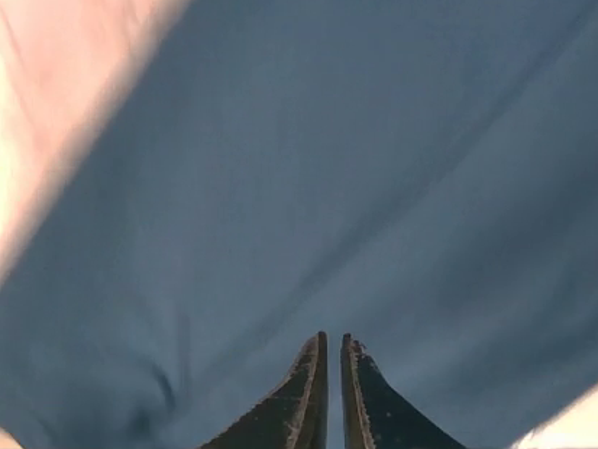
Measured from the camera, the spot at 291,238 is 9.9 in away.
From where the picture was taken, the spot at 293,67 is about 9.7 in away.
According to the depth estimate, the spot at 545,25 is 8.2 in from the camera.
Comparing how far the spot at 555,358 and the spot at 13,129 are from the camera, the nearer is the spot at 555,358.
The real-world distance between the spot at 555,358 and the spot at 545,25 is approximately 4.9 in.
